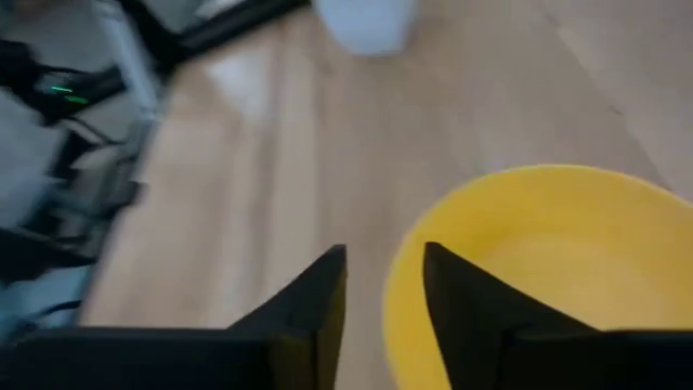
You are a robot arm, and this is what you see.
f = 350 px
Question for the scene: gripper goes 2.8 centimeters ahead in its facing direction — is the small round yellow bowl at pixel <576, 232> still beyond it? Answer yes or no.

Yes.

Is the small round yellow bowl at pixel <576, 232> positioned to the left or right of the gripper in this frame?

right

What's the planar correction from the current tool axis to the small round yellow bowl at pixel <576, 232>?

10.4 centimeters to the right, 2.4 centimeters down.

